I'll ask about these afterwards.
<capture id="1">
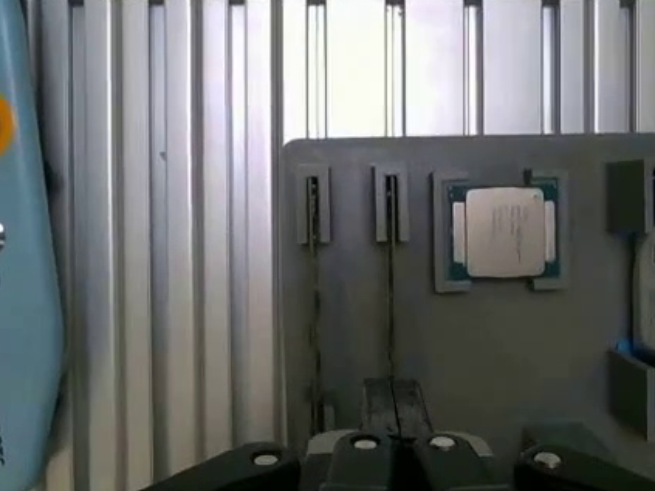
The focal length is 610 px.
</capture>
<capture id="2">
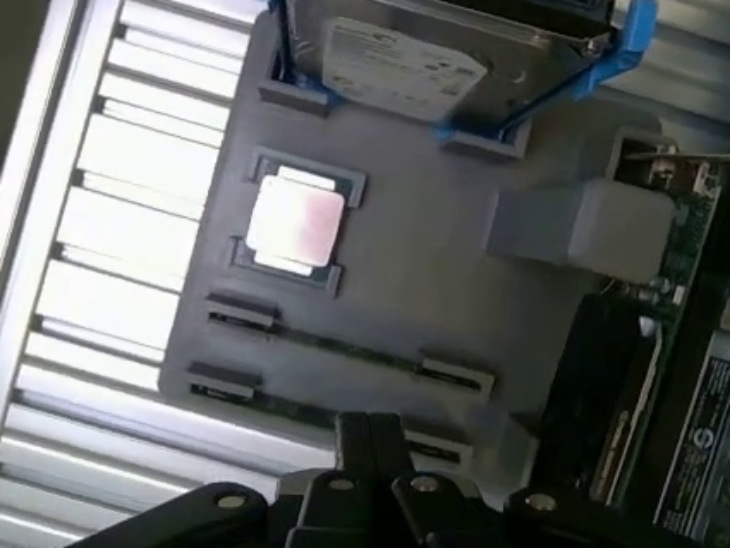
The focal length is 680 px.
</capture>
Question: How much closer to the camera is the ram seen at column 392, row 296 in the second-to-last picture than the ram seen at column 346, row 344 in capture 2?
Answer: 4.8 cm.

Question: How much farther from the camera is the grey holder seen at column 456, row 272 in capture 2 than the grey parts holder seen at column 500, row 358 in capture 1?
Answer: 4.7 cm.

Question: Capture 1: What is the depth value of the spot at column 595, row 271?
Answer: 30.0 cm.

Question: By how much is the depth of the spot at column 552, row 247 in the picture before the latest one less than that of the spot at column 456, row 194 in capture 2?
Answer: 6.0 cm.

